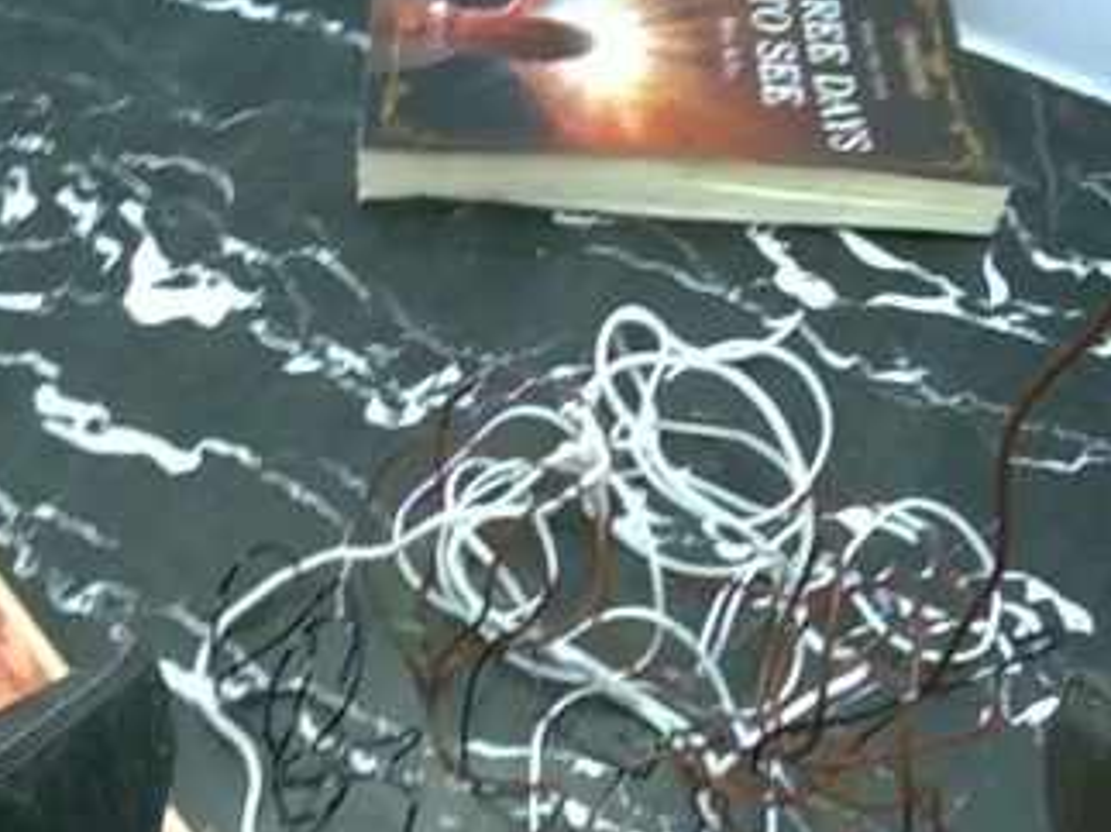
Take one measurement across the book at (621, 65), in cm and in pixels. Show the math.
Real size ≈ 20.3 cm
Opposite edges: (371, 51), (962, 85)
Apparent size = √((962 - 371)² + (85 - 51)²) = 592 px
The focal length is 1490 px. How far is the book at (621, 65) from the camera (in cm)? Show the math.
Distance = focal length × real size / apparent size = 1490 × 20.3 / 592 = 51.1 cm
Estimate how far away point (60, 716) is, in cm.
13.0
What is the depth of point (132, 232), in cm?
45.7
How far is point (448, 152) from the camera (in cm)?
46.1
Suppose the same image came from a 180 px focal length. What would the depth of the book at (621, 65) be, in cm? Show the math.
Distance = focal length × real size / apparent size = 180 × 20.3 / 592 = 6.2 cm
